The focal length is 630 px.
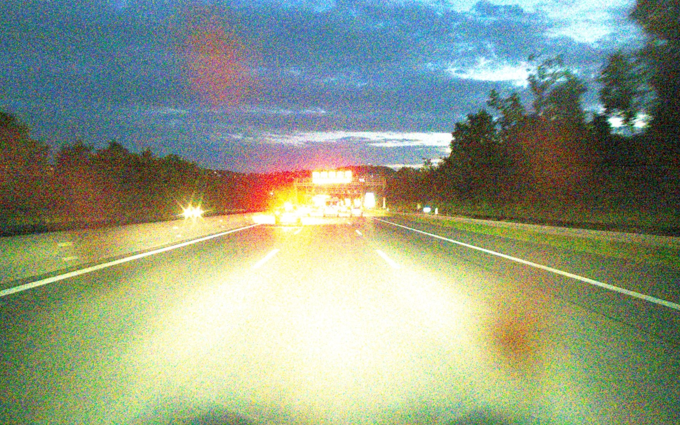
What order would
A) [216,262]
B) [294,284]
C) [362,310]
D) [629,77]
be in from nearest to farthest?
[362,310]
[294,284]
[216,262]
[629,77]

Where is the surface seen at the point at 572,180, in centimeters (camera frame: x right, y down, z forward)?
(1394, -183, 3788)

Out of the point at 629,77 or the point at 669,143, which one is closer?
the point at 669,143

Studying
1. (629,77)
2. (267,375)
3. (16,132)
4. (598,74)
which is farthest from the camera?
(16,132)

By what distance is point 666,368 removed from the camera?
6084 mm

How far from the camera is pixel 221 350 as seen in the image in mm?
6677

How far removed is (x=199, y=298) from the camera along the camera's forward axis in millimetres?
10200

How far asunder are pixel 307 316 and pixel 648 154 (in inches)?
930

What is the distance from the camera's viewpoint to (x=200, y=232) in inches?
1147

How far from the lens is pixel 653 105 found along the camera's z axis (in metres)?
27.5

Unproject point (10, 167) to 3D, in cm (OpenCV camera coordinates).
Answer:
(-3092, -404, 5991)

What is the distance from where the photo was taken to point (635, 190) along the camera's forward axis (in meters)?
29.8

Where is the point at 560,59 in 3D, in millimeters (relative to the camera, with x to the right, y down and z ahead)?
(14722, -9698, 41992)

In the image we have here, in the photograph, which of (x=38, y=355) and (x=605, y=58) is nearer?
(x=38, y=355)

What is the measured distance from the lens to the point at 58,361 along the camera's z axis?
20.0 ft

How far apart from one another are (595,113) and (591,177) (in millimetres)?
3997

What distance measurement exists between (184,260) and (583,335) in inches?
461

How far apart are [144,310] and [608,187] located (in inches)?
1132

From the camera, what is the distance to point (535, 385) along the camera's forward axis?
555cm

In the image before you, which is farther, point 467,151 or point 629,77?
point 467,151

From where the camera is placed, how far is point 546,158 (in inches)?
1543

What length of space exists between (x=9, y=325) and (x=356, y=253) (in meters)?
13.0

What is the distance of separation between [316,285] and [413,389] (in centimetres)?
685
